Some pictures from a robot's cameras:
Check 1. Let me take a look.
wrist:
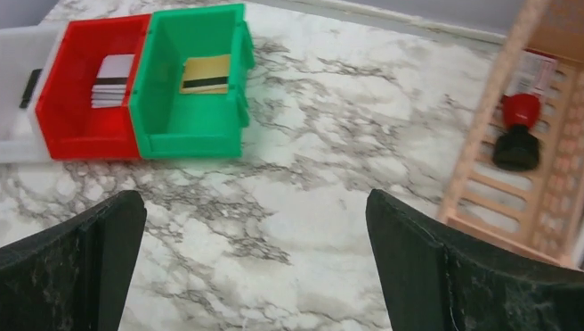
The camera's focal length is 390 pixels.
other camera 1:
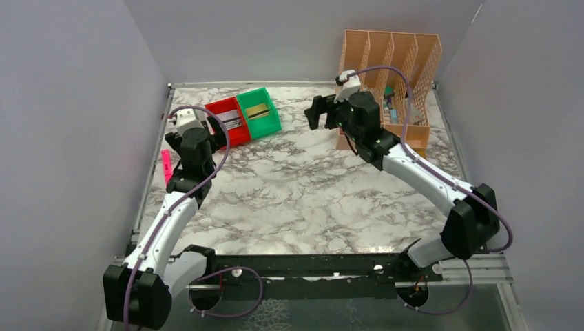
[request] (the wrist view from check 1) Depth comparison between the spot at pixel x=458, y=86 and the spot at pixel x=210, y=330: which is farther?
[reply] Of the spot at pixel x=458, y=86 and the spot at pixel x=210, y=330, the camera is farther from the spot at pixel x=458, y=86.
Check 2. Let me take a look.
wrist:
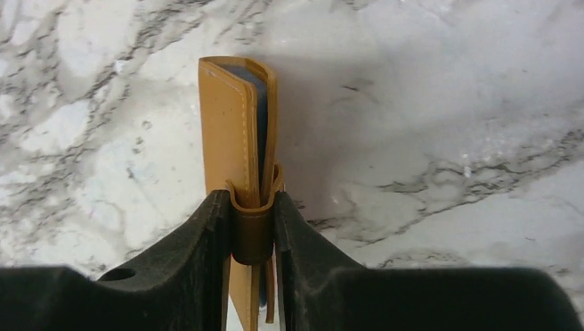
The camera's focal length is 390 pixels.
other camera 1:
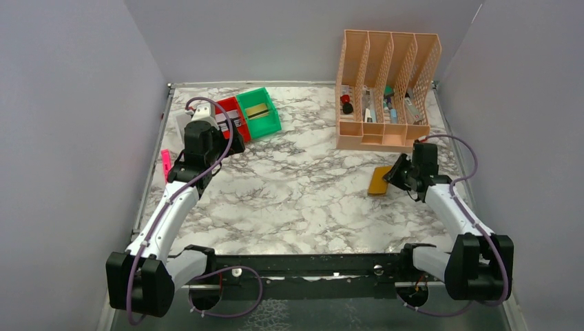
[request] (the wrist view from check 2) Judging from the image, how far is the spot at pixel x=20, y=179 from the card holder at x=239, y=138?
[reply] The segment joining the spot at pixel x=20, y=179 and the card holder at x=239, y=138 has a length of 22.6 cm.
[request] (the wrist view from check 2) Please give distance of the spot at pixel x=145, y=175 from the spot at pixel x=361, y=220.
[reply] A straight line from the spot at pixel x=145, y=175 to the spot at pixel x=361, y=220 would be 13.0 cm long.
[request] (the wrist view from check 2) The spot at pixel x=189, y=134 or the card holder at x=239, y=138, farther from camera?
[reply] Of the spot at pixel x=189, y=134 and the card holder at x=239, y=138, the camera is farther from the spot at pixel x=189, y=134.
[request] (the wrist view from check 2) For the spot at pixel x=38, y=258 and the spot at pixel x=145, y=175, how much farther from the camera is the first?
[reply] The camera's distance to the spot at pixel x=38, y=258 is greater than its distance to the spot at pixel x=145, y=175 by 5.8 cm.
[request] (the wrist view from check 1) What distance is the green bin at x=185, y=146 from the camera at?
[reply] In camera coordinates, the green bin at x=185, y=146 has a depth of 42.7 cm.
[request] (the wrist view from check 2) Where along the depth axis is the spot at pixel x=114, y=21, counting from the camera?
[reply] The spot at pixel x=114, y=21 sits 20.6 cm from the camera.
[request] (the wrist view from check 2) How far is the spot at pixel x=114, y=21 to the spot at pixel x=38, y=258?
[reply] The spot at pixel x=114, y=21 and the spot at pixel x=38, y=258 are 19.9 cm apart.
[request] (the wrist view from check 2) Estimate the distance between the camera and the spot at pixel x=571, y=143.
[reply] Looking through the camera, the spot at pixel x=571, y=143 is about 15.8 cm away.
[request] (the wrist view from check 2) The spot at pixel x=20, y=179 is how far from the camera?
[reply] From the lens, the spot at pixel x=20, y=179 is about 26.9 cm away.
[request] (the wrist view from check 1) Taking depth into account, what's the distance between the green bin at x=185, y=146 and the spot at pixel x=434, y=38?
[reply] Measured point to point, the green bin at x=185, y=146 and the spot at pixel x=434, y=38 are 33.7 cm apart.
